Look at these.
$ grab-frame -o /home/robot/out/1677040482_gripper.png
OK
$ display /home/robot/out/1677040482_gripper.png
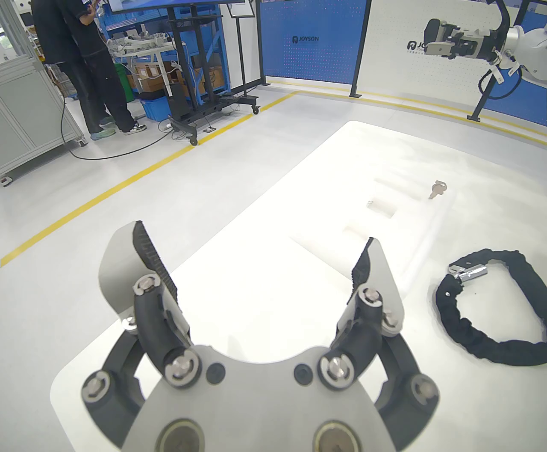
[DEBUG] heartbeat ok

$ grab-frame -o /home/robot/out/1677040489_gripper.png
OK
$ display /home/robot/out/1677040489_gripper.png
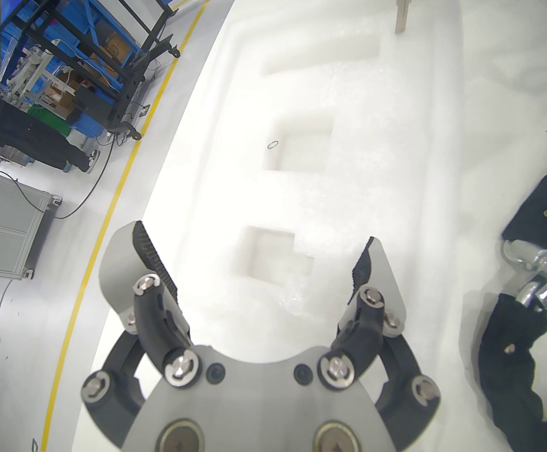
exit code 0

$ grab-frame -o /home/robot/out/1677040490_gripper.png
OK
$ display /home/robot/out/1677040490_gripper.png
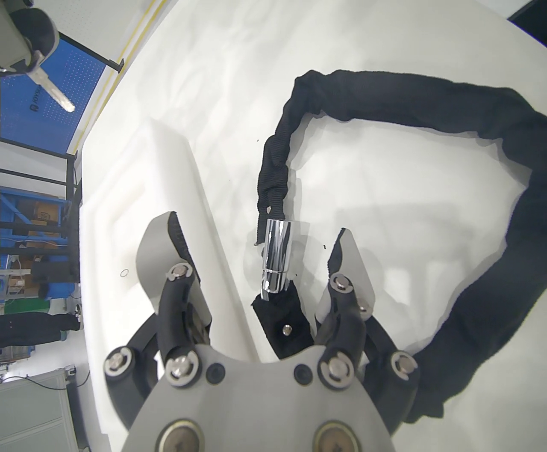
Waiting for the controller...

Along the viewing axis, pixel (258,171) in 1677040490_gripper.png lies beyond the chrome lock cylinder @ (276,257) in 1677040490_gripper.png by 5.7 cm.
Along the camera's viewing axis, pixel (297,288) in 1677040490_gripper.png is 15.6 cm out.
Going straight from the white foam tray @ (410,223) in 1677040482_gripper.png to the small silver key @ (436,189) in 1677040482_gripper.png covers 10.2 cm.
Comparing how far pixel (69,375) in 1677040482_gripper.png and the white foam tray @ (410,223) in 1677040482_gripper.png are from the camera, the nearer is pixel (69,375) in 1677040482_gripper.png.
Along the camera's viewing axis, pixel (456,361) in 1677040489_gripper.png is 11.7 cm out.
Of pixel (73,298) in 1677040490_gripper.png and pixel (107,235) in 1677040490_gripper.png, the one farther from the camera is pixel (73,298) in 1677040490_gripper.png.
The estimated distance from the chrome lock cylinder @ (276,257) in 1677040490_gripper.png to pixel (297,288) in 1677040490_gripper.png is 3.8 cm.
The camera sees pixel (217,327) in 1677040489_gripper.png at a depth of 15.6 cm.
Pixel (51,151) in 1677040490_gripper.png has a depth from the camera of 260.1 cm.
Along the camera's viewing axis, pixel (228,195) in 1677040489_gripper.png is 19.3 cm out.
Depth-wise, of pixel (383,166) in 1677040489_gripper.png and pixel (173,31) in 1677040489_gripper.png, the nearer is pixel (383,166) in 1677040489_gripper.png.
